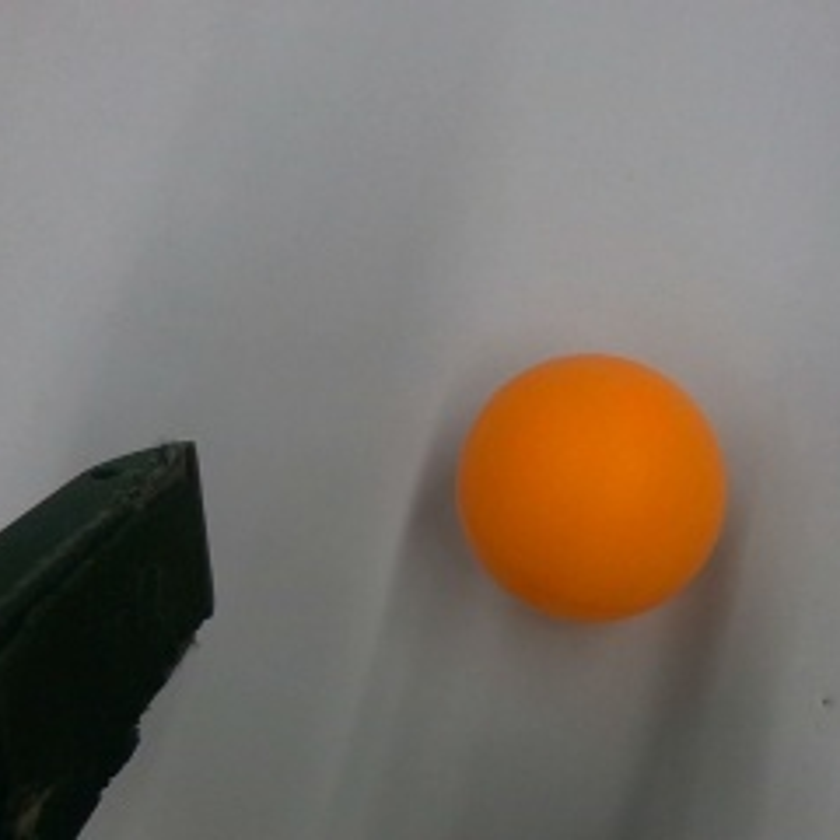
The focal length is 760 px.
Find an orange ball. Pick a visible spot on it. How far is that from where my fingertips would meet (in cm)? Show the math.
Where the fingertips would meet: at (572, 470), depth ≈ 11.4 cm
Orange ball: at (593, 463), depth ≈ 10.2 cm
Ahead = object depth - fingertip depth = 10.2 - 11.4 = -1.2 cm
Right of the fingertips ≈ 0.2 cm
Down from the fingertips ≈ -0.2 cm
Total distance = √(ahead² + right² + down²) = √((-1.2)² + 0.2² + (-0.2)²) = 1.2 cm
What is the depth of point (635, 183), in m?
0.151
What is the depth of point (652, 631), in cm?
13.3
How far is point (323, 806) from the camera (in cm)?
13.3
